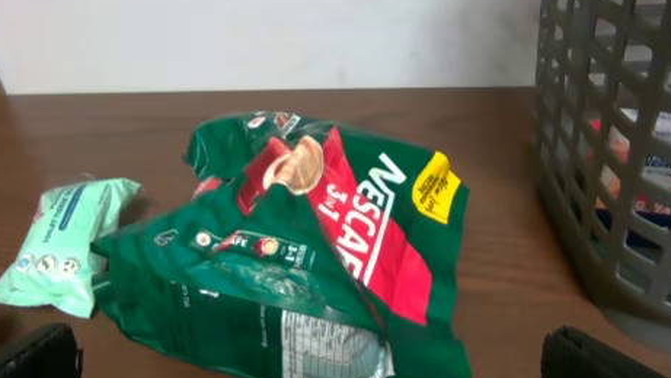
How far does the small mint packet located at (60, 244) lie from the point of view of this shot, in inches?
12.7
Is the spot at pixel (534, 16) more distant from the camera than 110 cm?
Nope.
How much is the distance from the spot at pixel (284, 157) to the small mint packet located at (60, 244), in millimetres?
174
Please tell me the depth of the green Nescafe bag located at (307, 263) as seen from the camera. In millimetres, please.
239
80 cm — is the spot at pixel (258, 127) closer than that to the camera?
Yep.
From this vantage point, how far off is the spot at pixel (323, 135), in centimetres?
32.8
